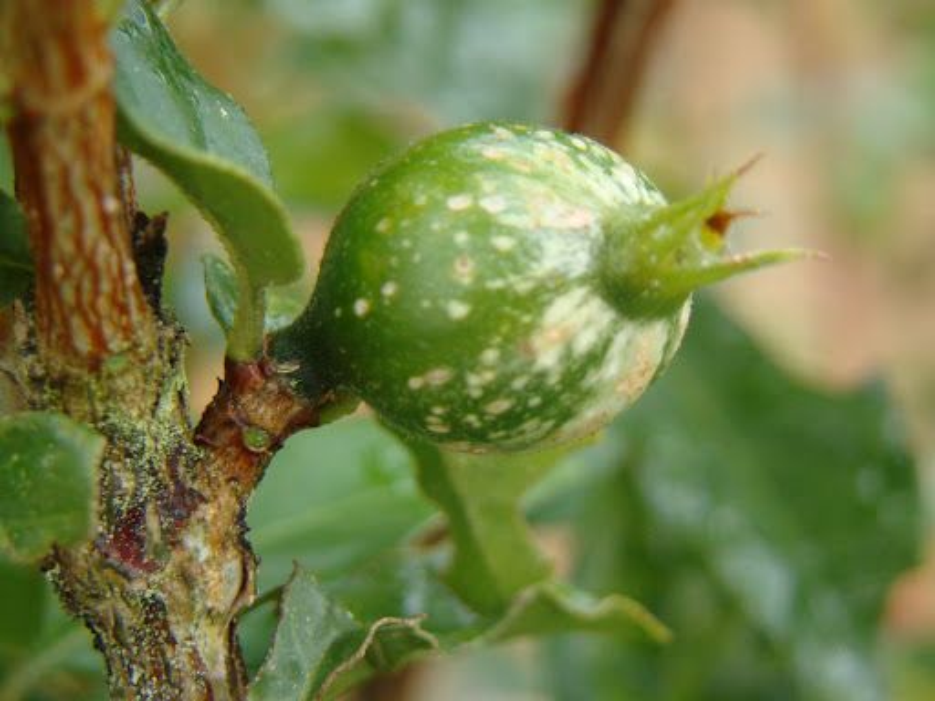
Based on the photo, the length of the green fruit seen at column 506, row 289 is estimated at 29 millimeters.
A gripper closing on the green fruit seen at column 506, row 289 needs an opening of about 18 millimeters.
